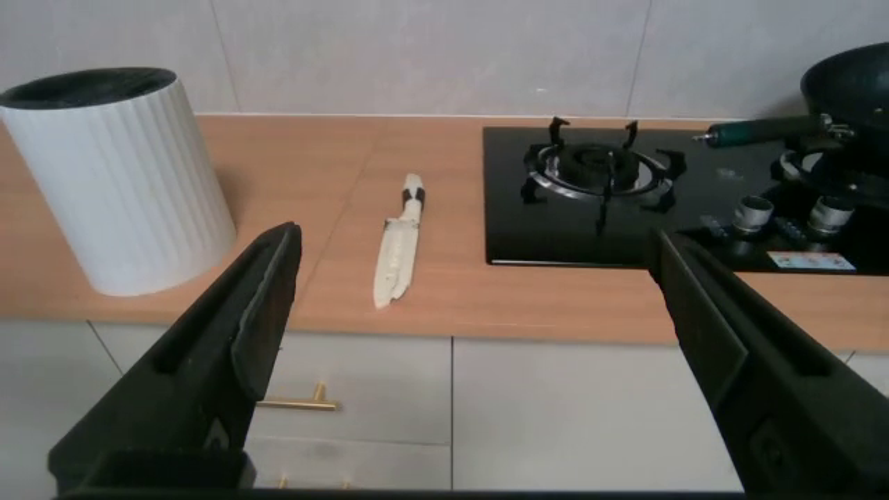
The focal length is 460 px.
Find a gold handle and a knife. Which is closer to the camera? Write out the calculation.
Gold handle: at (316, 403), depth ~ 56.1 cm
Knife: at (393, 277), depth ~ 46.4 cm
Compare the depths: 46.4 < 56.1
Closer: knife
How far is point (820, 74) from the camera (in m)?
0.717
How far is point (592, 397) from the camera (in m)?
0.556
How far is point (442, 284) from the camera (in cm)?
46.2
